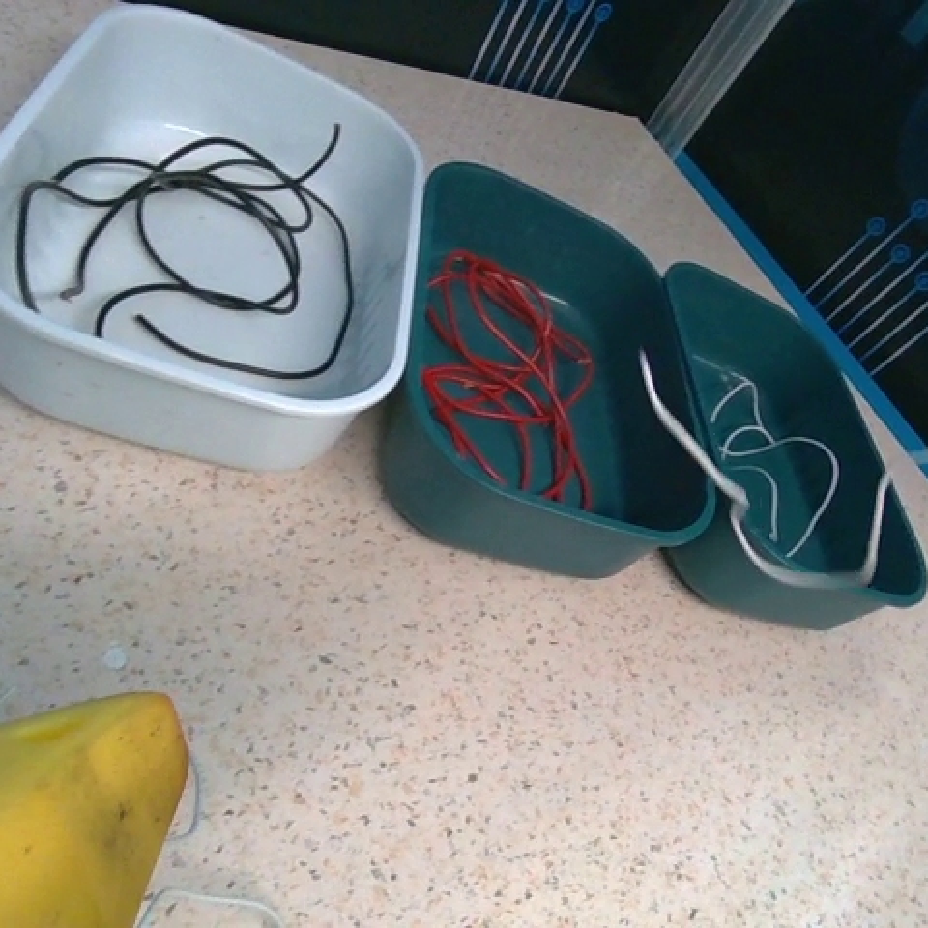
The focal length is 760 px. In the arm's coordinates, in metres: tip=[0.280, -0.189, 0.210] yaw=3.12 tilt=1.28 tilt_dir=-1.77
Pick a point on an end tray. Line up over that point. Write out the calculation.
End tray: at (894, 571)
Spot straight below the gripper: below the image
Gap right in the image ≈ 0.318 m
Gap up in the image ≈ 0.227 m
Image right, in the arm's axes = (cos(yaw), sin(yaw)) = (cos(3.12), sin(3.12)) = (-1.000, 0.022)
Image up, in the arm's axes = (-sin(yaw), cos(yaw)) = (-0.022, -1.000)
Move = gap right × image right + gap up × image up = 0.318 × (-1.000, 0.022) + 0.227 × (-0.022, -1.000) = (-0.323, -0.220) m
Goal = tip + move = (0.280, -0.189) + (-0.323, -0.220) = (-0.043, -0.409) m
Distance to move = √((-0.323)² + (-0.220)²) = 0.391 m
Lined up before the move (within 0.02 m)? 0.391 ≥ 0.02, so no
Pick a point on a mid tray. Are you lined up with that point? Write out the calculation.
Mid tray: at (507, 522)
Spot straight below the gripper: below the image
Gap right in the image ≈ 0.062 m
Gap up in the image ≈ 0.163 m
Image right, in the arm's axes = (cos(yaw), sin(yaw)) = (cos(3.12), sin(3.12)) = (-1.000, 0.022)
Image up, in the arm's axes = (-sin(yaw), cos(yaw)) = (-0.022, -1.000)
Move = gap right × image right + gap up × image up = 0.062 × (-1.000, 0.022) + 0.163 × (-0.022, -1.000) = (-0.066, -0.162) m
Goal = tip + move = (0.280, -0.189) + (-0.066, -0.162) = (0.214, -0.351) m
Distance to move = √((-0.066)² + (-0.162)²) = 0.175 m
Lined up (within 0.02 m)? 0.175 ≥ 0.02, so no
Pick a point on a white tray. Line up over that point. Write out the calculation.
White tray: at (178, 416)
Spot straight below the gripper: below the image
Gap right in the image ≈ -0.072 m
Gap up in the image ≈ 0.163 m
Image right, in the arm's axes = (cos(yaw), sin(yaw)) = (cos(3.12), sin(3.12)) = (-1.000, 0.022)
Image up, in the arm's axes = (-sin(yaw), cos(yaw)) = (-0.022, -1.000)
Move = gap right × image right + gap up × image up = -0.072 × (-1.000, 0.022) + 0.163 × (-0.022, -1.000) = (0.068, -0.165) m
Goal = tip + move = (0.280, -0.189) + (0.068, -0.165) = (0.348, -0.354) m
Distance to move = √(0.068² + (-0.165)²) = 0.178 m
Lined up before the move (within 0.02 m)? 0.178 ≥ 0.02, so no
